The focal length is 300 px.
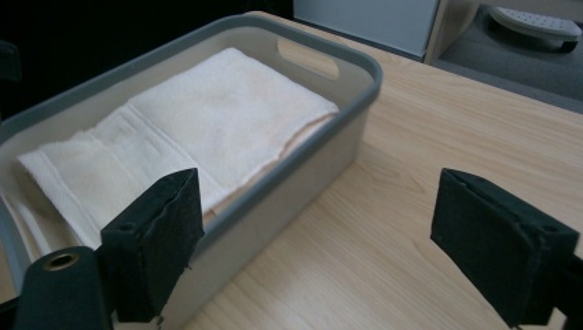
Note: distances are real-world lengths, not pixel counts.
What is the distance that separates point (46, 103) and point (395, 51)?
4.640 feet

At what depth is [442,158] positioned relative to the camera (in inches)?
11.11

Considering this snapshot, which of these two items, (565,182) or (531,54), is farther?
(531,54)

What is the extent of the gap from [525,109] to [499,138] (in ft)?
0.200

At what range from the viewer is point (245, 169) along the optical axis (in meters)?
0.223

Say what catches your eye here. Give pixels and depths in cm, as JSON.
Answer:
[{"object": "towel", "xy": [206, 117], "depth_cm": 24.9}, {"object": "bin", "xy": [323, 147], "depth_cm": 20.6}]

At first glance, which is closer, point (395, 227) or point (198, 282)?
point (198, 282)

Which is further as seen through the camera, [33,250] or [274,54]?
[274,54]

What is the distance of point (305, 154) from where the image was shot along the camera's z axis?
0.190m

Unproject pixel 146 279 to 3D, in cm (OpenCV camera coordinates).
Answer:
(-3.1, 2.5, 6.4)

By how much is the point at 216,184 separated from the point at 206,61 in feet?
0.485

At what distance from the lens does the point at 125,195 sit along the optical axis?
0.707 feet

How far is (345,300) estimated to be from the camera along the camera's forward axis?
207 mm

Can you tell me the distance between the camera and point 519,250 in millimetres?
65

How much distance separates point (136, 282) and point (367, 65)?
0.230 metres

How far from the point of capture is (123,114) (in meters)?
0.261

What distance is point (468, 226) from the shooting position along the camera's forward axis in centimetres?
8.0

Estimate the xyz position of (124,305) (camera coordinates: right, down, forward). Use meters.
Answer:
(-0.036, 0.031, 0.065)
